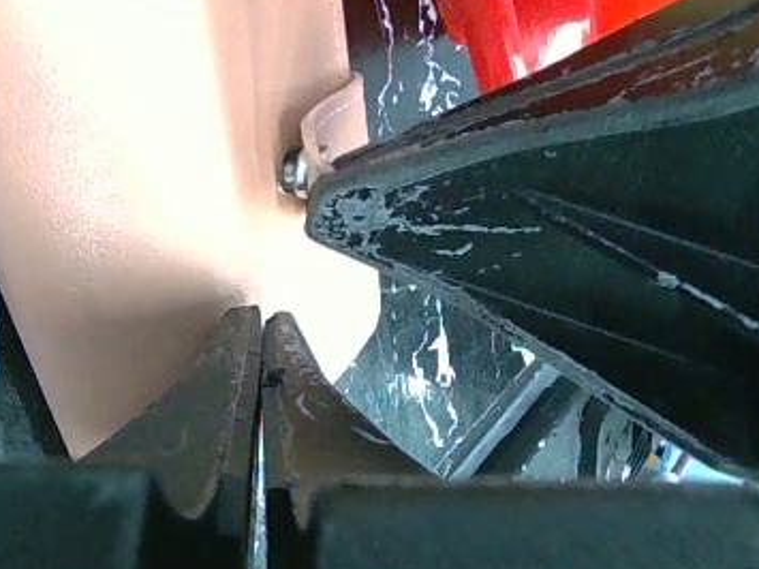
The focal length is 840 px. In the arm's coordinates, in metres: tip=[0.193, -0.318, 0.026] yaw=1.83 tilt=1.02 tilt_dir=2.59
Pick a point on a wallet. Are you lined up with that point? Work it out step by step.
Wallet: pixel (125, 67)
Going straight down, the gripper lands at: (185, 309)
Gap right in the image: about -0.027 m
Gap up in the image: about 0.047 m
Image right, in the arm's axes = (cos(yaw), sin(yaw)) = (cos(1.83), sin(1.83)) = (-0.256, 0.967)
Image up, in the arm's axes = (-sin(yaw), cos(yaw)) = (-0.967, -0.256)
Move = gap right * image right + gap up * image up = -0.027 * (-0.256, 0.967) + 0.047 * (-0.967, -0.256) = (-0.039, -0.038) m
Target = tip + move = (0.193, -0.318) + (-0.039, -0.038) = (0.154, -0.356) m
Length of the move = sqrt((-0.039)^2 + (-0.038)^2) = 0.054 m
Lined up (within 0.02 m)? 0.054 >= 0.02, so no
